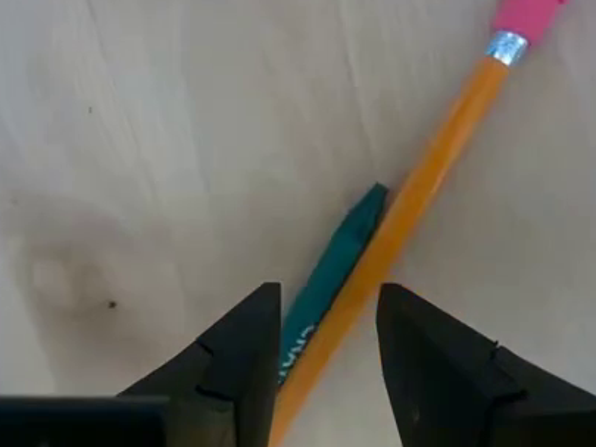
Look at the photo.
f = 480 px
Depth estimate for the point at (480, 190), please.
A: 21 cm
B: 12 cm
C: 37 cm
Answer: B
Judge whether the pencil seen at (424, 200) lies more than 5 cm away from the camera.
A: Yes
B: No
Answer: A
Please report the distance between the lens and the point at (230, 146).
A: 12 cm
B: 9 cm
Answer: A
What depth does the camera see the point at (462, 259) at?
A: 12 cm
B: 46 cm
C: 24 cm
D: 6 cm
Answer: A
How far apart are the point at (230, 146) and the pencil seen at (424, 200) in real space, point to point?
A: 5 cm
B: 10 cm
C: 7 cm
Answer: A
